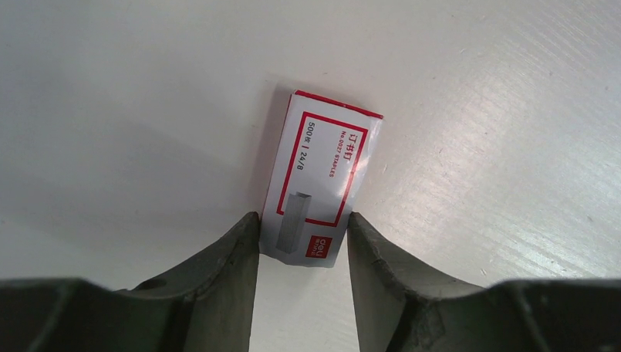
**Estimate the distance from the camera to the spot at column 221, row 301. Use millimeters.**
76

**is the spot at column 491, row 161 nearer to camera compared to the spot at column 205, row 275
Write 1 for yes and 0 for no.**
0

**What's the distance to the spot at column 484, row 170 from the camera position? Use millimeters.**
153

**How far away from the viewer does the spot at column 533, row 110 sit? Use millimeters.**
147

